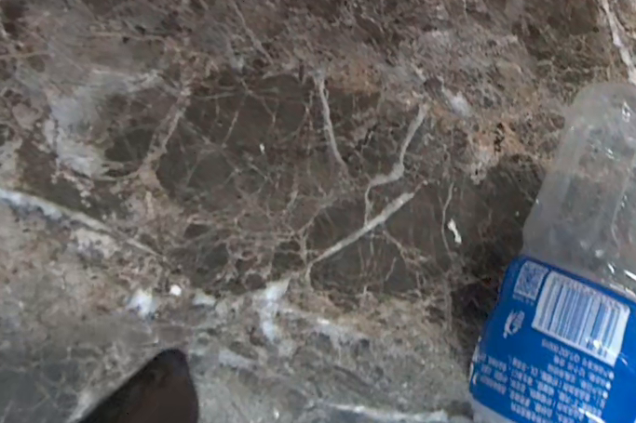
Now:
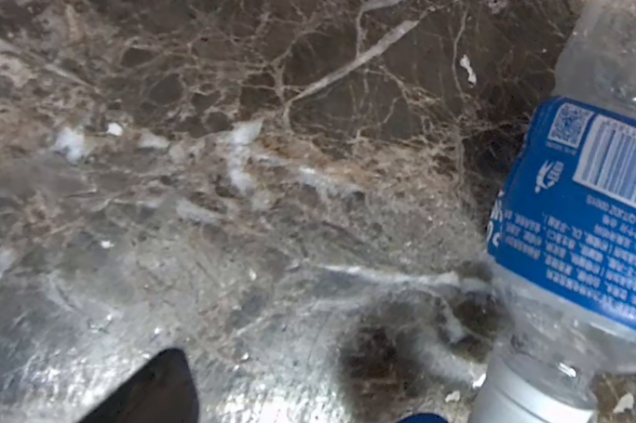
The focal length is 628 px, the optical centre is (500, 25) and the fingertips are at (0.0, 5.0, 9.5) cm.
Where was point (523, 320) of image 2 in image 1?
out of view
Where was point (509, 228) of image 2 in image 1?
[484, 368]
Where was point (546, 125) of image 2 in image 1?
[512, 280]
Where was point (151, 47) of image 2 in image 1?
[206, 223]
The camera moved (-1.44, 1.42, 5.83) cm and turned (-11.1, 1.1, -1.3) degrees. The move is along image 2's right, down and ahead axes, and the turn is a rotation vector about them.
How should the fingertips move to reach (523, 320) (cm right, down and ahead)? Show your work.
Same point in image 1: out of view, so can't triangulate
Estimated depth ~ 17.0 cm
Right of the camera ~ 0.6 cm
Down from the camera ~ 7.5 cm
Offset = (right, down, depth) - fingertips = (0.6, 7.5, 17.0) - (0.0, 5.0, 9.5) = (0.6, 2.5, 7.5) cm
If I closed now, would that point be between the fingertips? no
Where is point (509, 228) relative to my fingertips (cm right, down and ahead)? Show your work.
Same point in image 1: (484, 368)
Lens distortion: small
Without the rotation = (484, 368) rotated by (11.1, -1.1, 1.3) degrees = (468, 223)
Parallax in x = 468 - 509 = -41 px
Pixels from centre = 468 - 500 = -32 px
Depth = (focal length * move right - pixels from centre * move ahead) / parallax = (628 * (-1.44) - (-32) * 5.83) / (-41) = (-904.32 - (-186.56)) / (-41) = -717.76 / (-41) = 17.5 cm
Right of the camera ~ 0.3 cm
Down from the camera ~ 5.3 cm
Offset = (right, down, depth) - fingertips = (0.3, 5.3, 17.5) - (0.0, 5.0, 9.5) = (0.3, 0.3, 8.0) cm
If I closed now, would that point be between the fingertips? no
